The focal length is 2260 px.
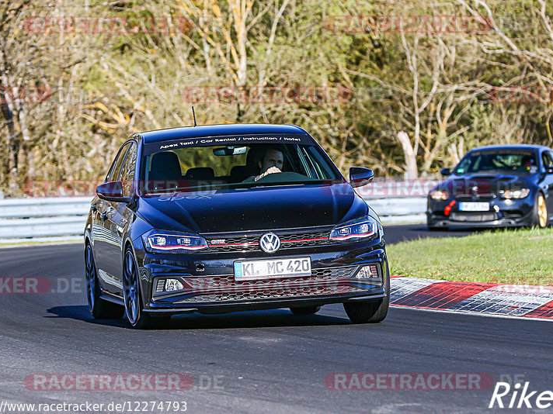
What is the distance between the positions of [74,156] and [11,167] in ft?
10.1

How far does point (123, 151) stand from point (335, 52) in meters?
52.3

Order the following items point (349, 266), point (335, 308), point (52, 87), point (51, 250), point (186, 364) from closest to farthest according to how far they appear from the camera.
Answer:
point (186, 364)
point (349, 266)
point (335, 308)
point (51, 250)
point (52, 87)

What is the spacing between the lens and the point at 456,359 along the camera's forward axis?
13849mm

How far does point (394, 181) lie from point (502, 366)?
43.1 meters

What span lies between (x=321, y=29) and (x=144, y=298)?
55.3m

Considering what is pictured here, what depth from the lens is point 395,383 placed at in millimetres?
12296

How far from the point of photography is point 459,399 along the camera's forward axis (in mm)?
11365

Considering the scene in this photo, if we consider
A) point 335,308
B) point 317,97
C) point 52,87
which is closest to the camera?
point 335,308

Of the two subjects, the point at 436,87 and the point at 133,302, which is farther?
the point at 436,87

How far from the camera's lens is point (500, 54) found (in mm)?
75047

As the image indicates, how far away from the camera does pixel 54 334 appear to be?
17550 mm

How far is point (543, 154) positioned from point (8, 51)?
17.2 m

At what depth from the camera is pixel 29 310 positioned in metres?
21.6

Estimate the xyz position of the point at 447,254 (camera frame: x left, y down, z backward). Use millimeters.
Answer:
(-2202, 614, -28996)

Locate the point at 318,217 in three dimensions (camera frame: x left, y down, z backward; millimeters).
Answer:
(-309, 76, -16453)

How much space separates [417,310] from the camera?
64.9 ft

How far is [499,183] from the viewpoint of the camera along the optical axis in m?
39.4

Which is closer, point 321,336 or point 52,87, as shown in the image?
point 321,336

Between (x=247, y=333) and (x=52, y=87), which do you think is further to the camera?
(x=52, y=87)

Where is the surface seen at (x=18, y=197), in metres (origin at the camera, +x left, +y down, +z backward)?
(6.16, -0.23, -53.86)

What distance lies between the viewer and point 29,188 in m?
56.4

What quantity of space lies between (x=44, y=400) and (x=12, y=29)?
141ft
